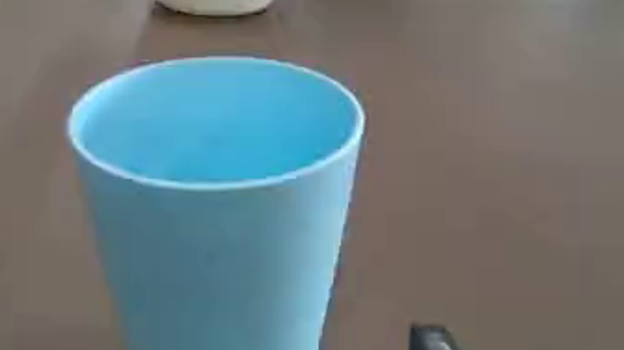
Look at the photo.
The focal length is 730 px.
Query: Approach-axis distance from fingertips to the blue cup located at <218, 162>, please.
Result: 7.7 cm from the fingertips.
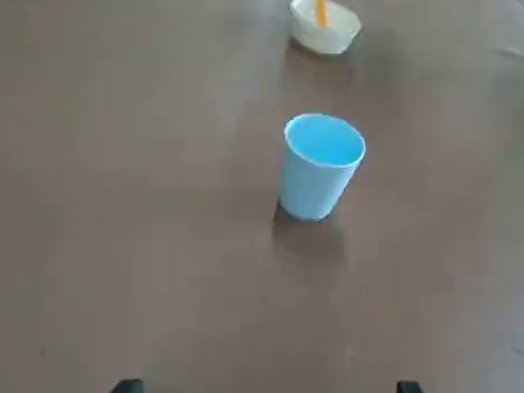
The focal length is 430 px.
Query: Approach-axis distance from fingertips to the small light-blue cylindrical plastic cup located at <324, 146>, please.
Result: 29.9 cm from the fingertips.
